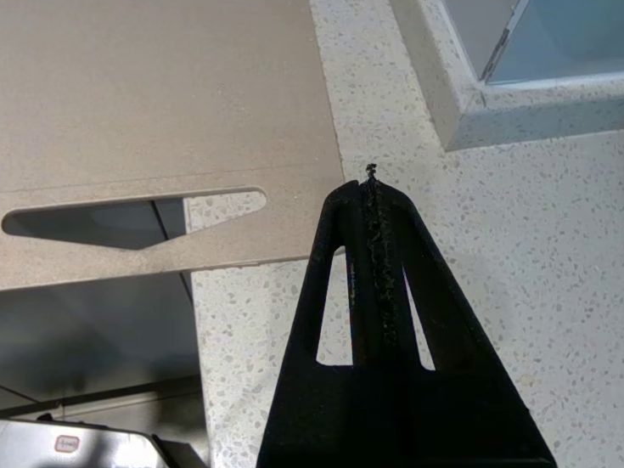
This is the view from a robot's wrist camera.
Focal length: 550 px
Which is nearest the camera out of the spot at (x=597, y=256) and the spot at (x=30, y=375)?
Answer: spot at (x=597, y=256)
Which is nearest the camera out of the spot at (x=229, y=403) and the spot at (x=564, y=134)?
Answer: spot at (x=229, y=403)
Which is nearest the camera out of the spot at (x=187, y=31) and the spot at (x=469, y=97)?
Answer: spot at (x=469, y=97)
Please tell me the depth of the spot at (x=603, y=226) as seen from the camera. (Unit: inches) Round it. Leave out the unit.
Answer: 14
